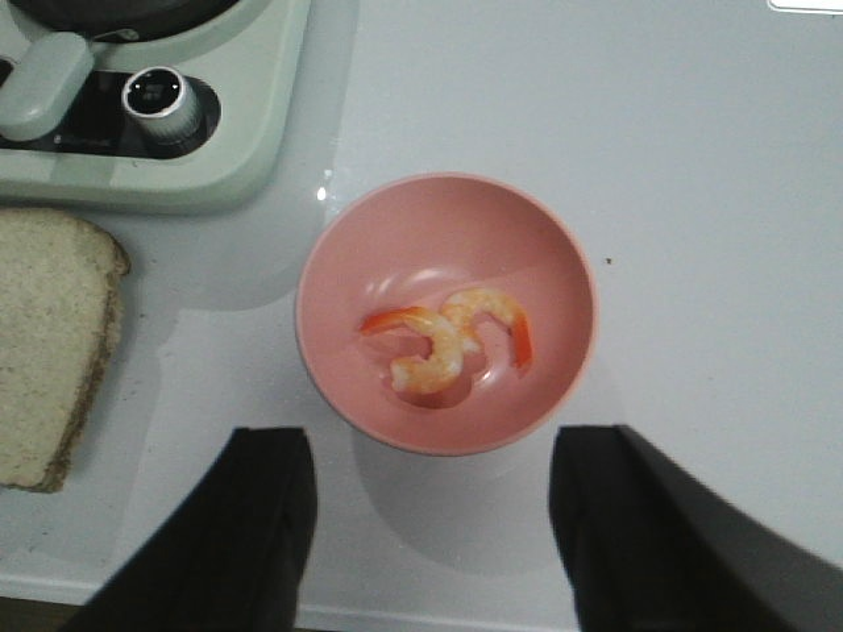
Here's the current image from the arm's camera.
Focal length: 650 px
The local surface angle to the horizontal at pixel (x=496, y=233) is 62 degrees.
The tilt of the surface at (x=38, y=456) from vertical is 83 degrees.
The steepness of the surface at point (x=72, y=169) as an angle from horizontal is 7 degrees.
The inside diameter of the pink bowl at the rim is 12.9 centimeters.
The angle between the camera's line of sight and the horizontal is 69 degrees.
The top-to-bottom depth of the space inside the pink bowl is 5.0 centimeters.
